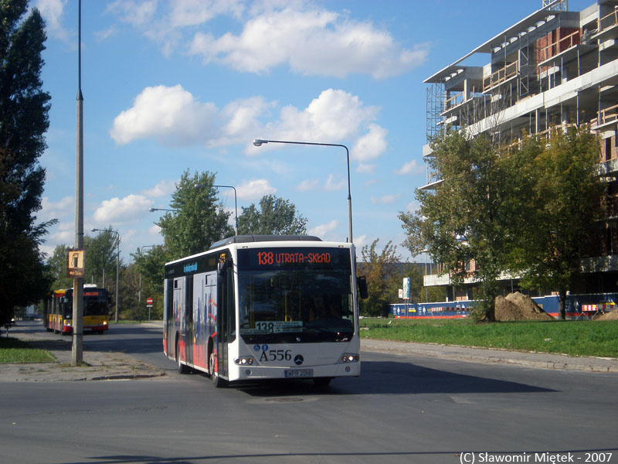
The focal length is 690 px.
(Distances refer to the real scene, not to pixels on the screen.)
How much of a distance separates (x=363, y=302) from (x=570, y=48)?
2990 cm

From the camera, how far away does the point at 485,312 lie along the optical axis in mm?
40875

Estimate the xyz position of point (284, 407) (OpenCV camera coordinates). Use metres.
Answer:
(-0.42, 3.00, 11.73)

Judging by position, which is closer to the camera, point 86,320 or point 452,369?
point 452,369

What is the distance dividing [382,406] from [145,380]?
7762mm

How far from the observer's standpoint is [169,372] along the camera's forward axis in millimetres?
19125

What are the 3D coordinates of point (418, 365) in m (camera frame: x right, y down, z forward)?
(3.22, 3.93, 20.30)

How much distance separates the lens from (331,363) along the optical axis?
1308 cm

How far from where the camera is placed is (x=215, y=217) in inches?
2430

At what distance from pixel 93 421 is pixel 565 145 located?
46.0m

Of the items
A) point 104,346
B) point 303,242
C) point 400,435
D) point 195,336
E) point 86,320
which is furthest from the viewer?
point 86,320

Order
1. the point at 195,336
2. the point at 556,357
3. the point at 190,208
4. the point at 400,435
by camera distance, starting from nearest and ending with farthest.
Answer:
the point at 400,435 < the point at 195,336 < the point at 556,357 < the point at 190,208

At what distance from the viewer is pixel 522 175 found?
141 feet

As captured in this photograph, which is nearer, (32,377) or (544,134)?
(32,377)

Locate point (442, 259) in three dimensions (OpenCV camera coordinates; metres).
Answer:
(8.00, 1.65, 41.31)

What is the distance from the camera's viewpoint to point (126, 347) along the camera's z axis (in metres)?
31.2

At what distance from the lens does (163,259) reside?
6544 centimetres

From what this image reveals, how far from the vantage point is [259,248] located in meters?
13.4

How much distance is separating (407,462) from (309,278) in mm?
6337

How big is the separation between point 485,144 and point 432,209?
16.4 feet

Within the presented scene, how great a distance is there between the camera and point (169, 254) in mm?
63562

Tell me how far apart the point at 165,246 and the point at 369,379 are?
54276 mm

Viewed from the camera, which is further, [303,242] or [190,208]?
[190,208]
